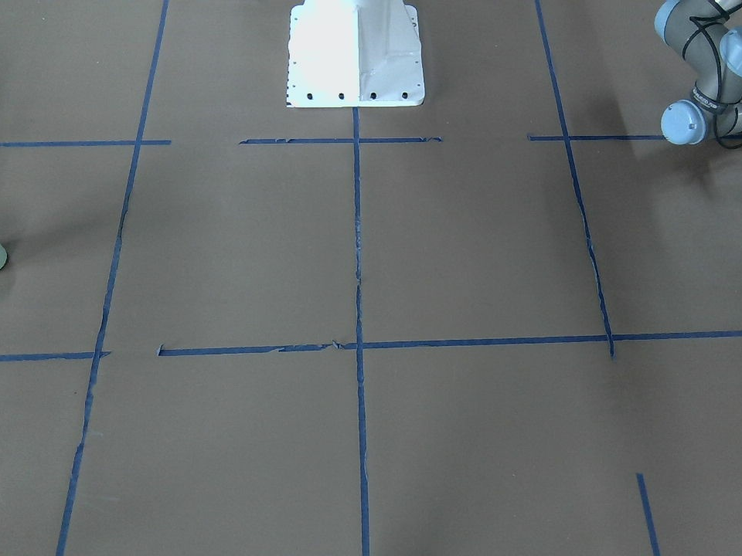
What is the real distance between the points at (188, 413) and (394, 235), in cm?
42.7
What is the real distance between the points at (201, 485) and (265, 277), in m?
0.324
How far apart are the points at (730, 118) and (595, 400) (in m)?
0.550
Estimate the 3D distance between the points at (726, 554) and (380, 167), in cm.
79.4
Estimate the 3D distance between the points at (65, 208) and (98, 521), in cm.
51.4
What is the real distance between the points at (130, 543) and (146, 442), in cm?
12.9
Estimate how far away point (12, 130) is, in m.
0.969
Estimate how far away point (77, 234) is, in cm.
89.3
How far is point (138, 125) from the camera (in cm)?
98.7
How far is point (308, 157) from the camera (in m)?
0.977
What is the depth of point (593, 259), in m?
0.917
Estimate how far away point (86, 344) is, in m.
0.816
